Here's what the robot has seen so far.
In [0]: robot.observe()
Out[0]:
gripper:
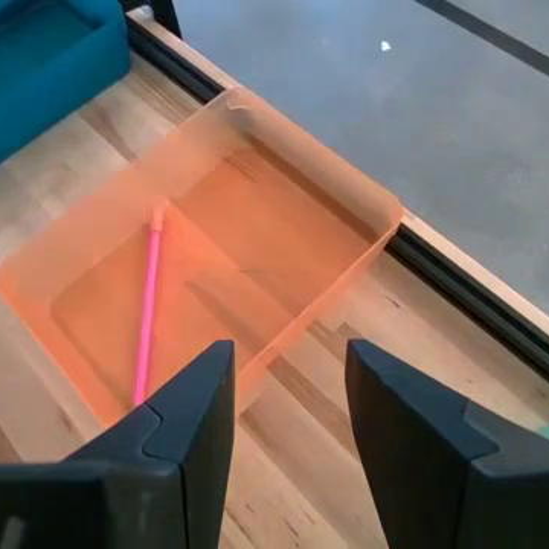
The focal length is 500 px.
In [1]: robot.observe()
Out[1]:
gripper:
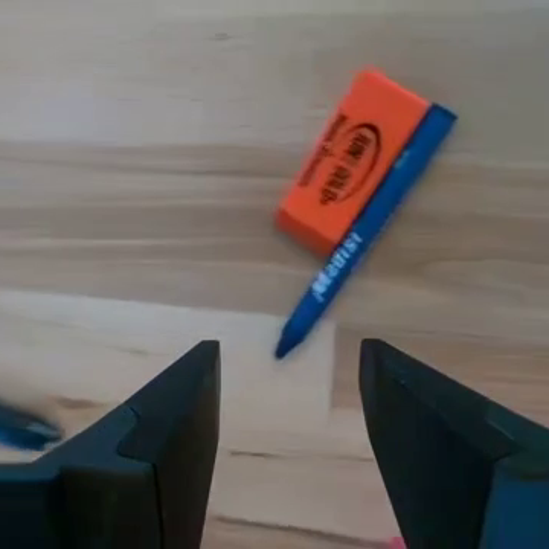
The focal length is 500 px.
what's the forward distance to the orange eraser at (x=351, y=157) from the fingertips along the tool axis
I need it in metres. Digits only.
0.039

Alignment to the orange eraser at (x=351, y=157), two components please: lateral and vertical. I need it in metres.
right: 0.017, then up: 0.039

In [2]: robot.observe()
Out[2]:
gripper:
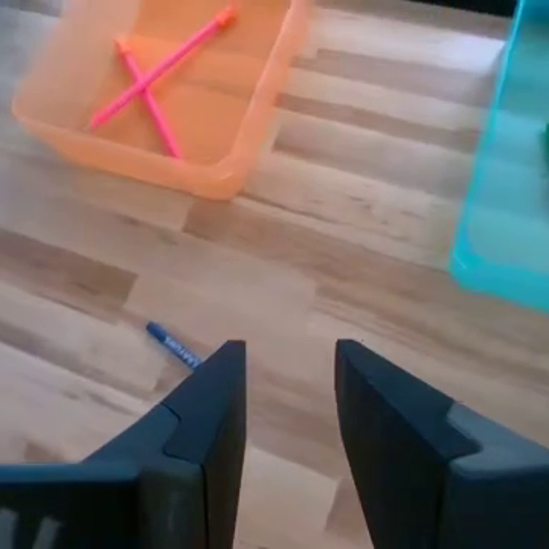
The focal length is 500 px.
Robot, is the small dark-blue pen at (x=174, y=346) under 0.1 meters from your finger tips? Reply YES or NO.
NO

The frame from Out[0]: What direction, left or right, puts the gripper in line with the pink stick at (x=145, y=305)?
left

